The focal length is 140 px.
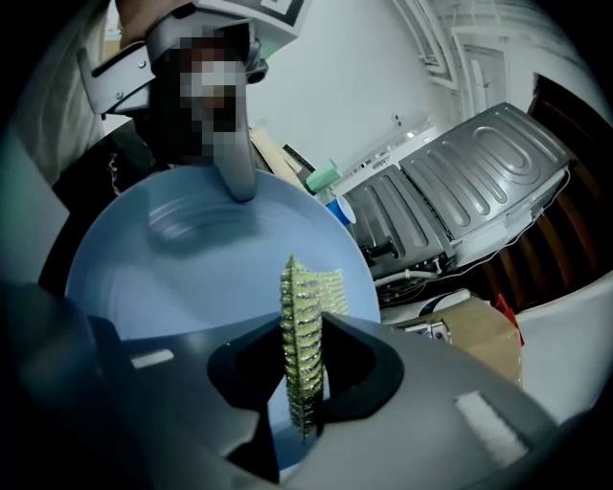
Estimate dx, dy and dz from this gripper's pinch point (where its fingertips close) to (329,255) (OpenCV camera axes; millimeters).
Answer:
(28, -38, 47)

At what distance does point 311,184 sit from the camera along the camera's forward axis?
1.287ft

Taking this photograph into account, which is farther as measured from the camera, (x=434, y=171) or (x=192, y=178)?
(x=434, y=171)

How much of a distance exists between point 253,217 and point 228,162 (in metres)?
0.057

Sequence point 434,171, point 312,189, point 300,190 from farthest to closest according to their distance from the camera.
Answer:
point 434,171 → point 312,189 → point 300,190

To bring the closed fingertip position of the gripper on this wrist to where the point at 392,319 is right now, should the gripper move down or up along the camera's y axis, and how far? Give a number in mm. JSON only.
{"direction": "down", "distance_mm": 538}

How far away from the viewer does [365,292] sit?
154 mm

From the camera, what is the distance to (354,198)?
0.723 meters

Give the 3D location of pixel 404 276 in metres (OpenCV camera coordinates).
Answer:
(0.350, 0.128, 0.468)

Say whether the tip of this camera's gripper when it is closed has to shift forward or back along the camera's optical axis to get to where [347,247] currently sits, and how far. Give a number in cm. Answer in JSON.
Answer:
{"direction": "forward", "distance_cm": 4.6}

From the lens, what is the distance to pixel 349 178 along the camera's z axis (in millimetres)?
2234

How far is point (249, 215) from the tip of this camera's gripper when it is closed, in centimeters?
9.4

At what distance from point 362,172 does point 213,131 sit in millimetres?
2497

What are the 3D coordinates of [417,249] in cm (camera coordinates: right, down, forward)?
(39.1, 2.9, 45.4)

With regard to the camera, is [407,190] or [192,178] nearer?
[192,178]

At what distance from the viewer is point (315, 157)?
193.7 centimetres

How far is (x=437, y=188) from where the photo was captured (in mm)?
441

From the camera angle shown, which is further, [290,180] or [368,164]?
[368,164]

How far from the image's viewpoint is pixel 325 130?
64.14 inches

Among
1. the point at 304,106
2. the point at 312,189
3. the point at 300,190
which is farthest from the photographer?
the point at 304,106

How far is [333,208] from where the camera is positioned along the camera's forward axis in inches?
11.84

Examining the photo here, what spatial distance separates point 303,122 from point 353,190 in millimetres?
1491

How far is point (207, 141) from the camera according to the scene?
0.067 metres

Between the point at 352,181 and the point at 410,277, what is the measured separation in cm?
215.1

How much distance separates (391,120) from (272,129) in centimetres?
162.1

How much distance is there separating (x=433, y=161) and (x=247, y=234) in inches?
30.24

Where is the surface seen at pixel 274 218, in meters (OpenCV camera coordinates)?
(-0.034, -0.022, 0.139)
